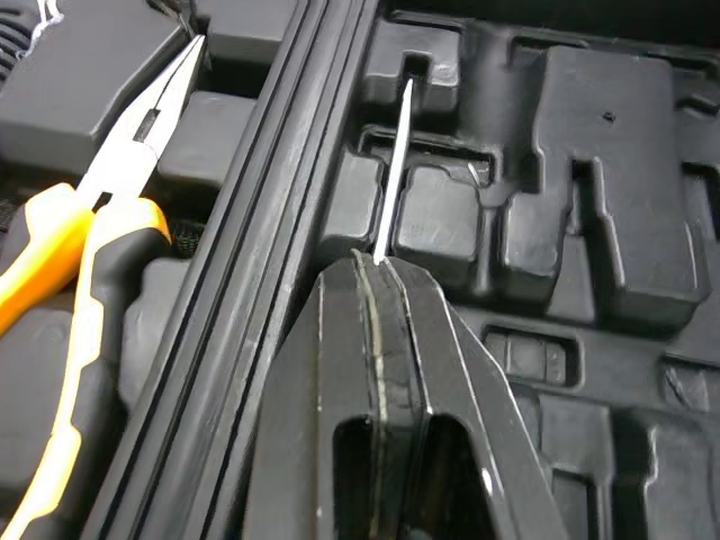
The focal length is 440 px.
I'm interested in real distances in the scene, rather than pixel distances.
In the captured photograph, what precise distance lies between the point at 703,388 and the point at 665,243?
0.129 feet

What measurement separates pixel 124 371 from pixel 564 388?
0.364 ft

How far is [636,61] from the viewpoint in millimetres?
152

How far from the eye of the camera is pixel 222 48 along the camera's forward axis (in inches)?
6.24

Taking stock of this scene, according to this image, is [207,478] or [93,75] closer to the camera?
[207,478]

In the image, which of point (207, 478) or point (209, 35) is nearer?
point (207, 478)

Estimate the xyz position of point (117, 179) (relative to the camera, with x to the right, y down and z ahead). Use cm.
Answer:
(-7.3, -2.7, 13.2)

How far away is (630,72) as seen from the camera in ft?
0.491

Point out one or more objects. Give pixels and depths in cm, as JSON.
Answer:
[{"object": "thin metal rod", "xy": [392, 179], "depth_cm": 13.2}]

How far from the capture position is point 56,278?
11.7 centimetres

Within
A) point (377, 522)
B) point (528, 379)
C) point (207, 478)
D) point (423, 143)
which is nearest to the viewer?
point (377, 522)

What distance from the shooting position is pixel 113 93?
15.4cm

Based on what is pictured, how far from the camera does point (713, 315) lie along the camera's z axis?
0.384ft

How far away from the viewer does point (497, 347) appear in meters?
0.121

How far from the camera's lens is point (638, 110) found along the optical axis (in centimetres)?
14.3

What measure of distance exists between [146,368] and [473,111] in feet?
0.425

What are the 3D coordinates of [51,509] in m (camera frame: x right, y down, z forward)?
(-0.063, 0.049, 0.088)

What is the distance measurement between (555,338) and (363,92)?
0.097m
